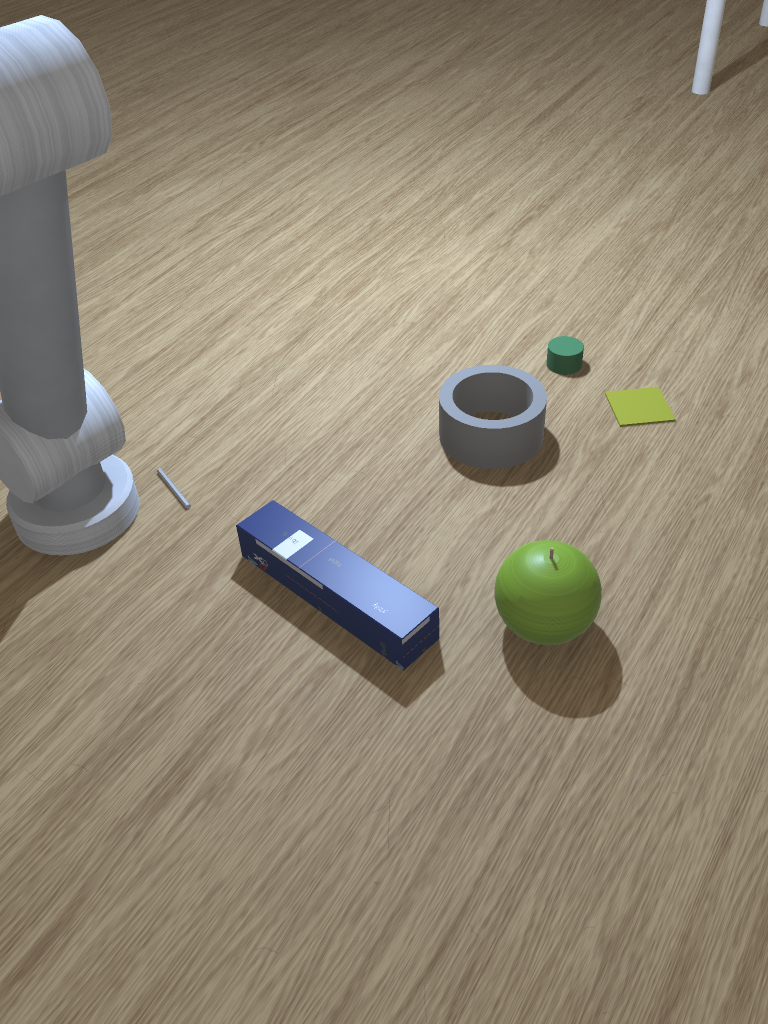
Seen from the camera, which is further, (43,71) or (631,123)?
(631,123)

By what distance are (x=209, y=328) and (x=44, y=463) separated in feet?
1.249

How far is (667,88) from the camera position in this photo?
1.593m

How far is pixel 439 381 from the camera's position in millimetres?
1015

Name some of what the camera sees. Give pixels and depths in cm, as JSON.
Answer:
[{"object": "cylinder", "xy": [565, 355], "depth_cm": 99.7}]

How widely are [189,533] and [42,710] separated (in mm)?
205

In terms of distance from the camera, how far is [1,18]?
6.727 ft

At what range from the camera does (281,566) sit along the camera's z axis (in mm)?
792

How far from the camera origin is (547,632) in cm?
71.2

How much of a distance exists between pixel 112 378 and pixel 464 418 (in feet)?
1.324

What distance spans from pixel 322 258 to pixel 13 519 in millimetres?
559

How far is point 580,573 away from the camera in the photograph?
711 mm

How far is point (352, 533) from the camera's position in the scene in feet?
2.795

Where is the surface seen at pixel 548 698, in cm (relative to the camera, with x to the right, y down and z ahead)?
(12.1, 13.8, 71.4)

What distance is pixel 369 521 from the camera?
862 mm

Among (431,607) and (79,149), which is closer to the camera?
(79,149)

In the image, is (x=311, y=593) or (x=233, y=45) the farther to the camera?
(x=233, y=45)

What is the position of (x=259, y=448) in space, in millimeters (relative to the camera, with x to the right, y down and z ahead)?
(-122, -62, 945)
